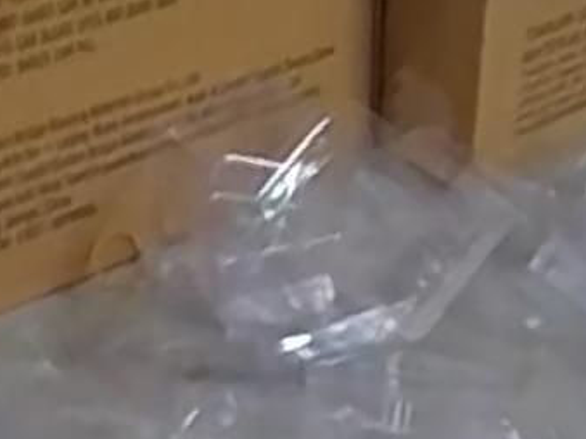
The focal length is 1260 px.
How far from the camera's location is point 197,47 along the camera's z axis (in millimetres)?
612

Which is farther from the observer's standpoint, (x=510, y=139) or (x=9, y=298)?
(x=510, y=139)

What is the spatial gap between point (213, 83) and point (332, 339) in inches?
6.24

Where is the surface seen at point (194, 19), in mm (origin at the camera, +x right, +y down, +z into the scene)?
(-47, -96, 604)

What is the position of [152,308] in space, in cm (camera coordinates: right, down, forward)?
(-6.6, 4.2, 59.2)

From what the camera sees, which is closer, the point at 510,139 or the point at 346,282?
the point at 346,282

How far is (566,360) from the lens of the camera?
54.2cm

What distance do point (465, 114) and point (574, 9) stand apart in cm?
8.2

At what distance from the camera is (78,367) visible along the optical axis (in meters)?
0.560

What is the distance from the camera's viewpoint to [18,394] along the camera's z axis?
546 millimetres

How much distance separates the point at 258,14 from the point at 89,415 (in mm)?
222

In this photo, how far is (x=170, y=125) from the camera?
0.621m

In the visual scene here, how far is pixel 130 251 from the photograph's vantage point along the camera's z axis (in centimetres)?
63.4

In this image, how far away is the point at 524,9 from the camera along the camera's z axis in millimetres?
644

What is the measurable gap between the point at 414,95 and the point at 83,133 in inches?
7.78

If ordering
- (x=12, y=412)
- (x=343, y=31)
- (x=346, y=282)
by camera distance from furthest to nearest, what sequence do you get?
1. (x=343, y=31)
2. (x=346, y=282)
3. (x=12, y=412)

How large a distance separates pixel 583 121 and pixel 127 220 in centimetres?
27.0

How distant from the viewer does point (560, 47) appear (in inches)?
26.89

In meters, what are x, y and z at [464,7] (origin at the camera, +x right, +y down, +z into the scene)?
(0.086, -0.107, 0.641)

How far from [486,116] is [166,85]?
0.556 ft

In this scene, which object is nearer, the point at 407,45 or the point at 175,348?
the point at 175,348

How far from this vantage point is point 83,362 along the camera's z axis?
56.3 cm

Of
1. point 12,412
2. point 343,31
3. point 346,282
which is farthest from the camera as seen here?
point 343,31
